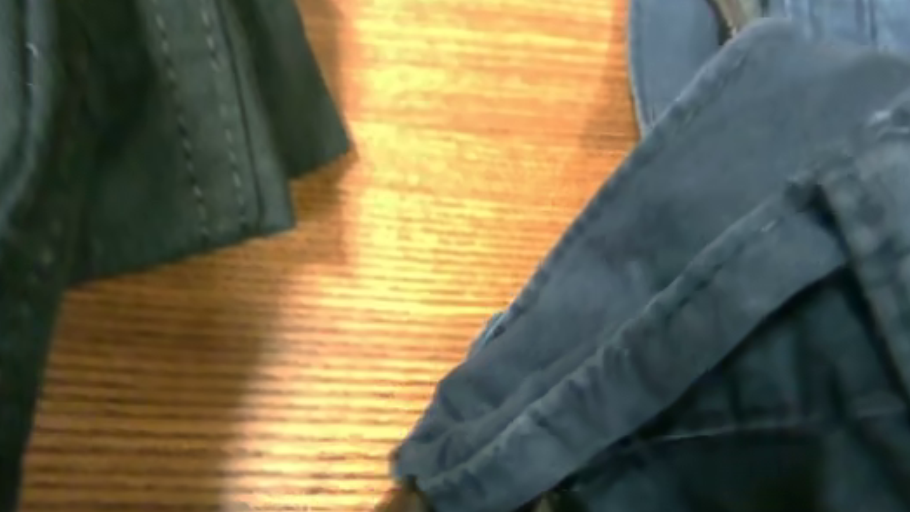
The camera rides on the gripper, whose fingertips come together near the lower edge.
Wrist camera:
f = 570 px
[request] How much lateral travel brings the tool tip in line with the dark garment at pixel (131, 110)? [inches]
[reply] 1.9 inches to the left
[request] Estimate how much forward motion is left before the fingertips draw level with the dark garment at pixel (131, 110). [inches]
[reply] 0.4 inches
